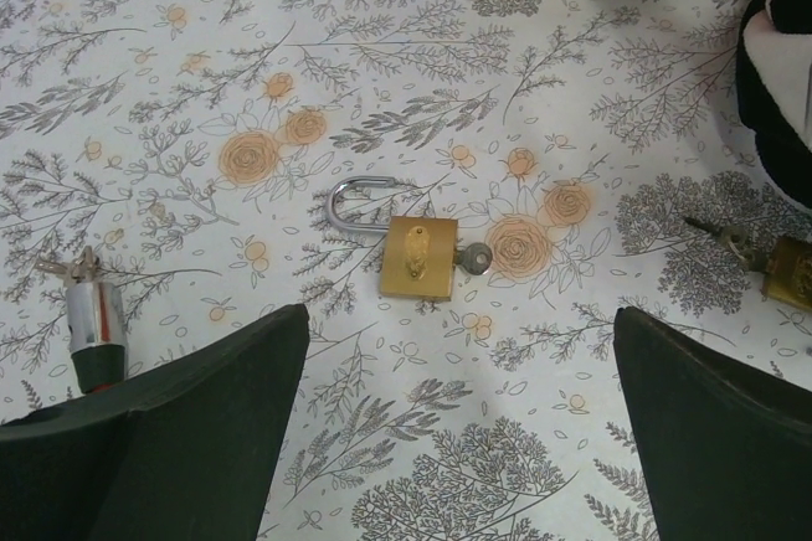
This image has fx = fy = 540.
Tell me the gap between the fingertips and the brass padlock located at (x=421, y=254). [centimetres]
15.0 centimetres from the fingertips.
